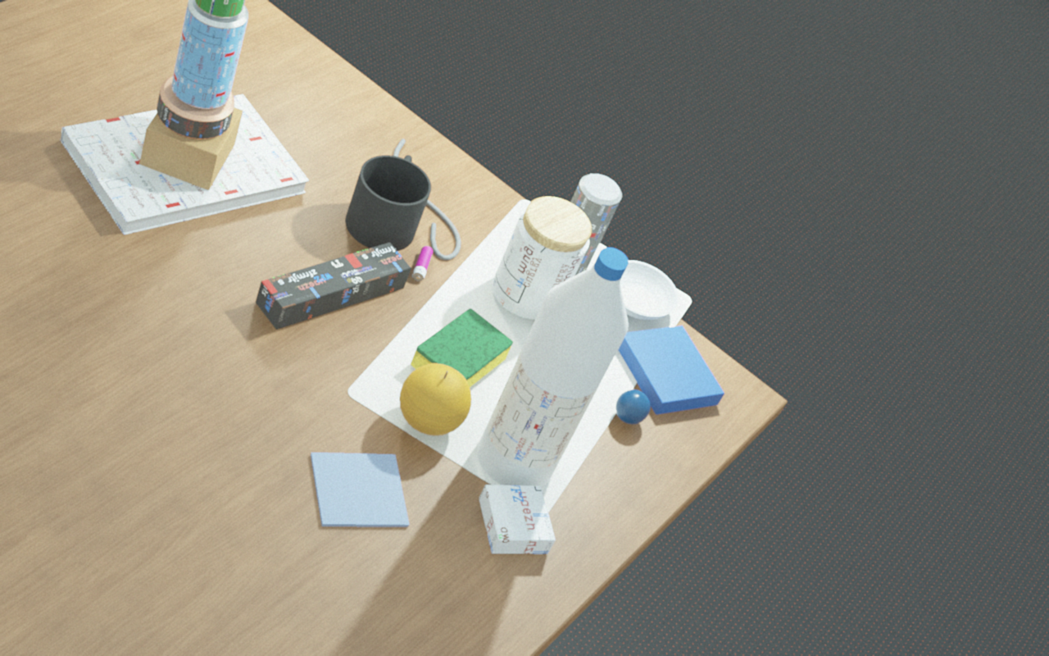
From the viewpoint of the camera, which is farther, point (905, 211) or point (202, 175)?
point (905, 211)

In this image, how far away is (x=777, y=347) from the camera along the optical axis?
3.217m

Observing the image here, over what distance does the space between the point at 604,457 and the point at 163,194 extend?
58.4 cm

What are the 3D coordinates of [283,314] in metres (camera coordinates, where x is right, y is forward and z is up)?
(-0.264, 1.733, 0.015)

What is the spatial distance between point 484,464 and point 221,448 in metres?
0.280

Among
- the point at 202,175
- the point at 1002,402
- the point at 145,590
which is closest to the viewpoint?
the point at 145,590

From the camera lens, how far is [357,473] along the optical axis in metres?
1.640

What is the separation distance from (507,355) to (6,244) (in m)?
0.567

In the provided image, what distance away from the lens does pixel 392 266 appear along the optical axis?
182.4 centimetres

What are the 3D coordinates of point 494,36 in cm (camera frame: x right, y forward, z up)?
(-6.9, 366.2, 67.4)

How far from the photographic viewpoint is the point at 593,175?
74.55 inches

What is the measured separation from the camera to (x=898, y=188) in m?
3.756

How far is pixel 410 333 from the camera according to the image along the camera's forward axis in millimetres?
1809

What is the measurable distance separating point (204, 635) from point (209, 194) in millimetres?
579

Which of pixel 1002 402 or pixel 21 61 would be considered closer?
pixel 21 61

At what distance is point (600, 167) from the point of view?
3444 millimetres

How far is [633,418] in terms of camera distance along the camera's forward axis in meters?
1.795
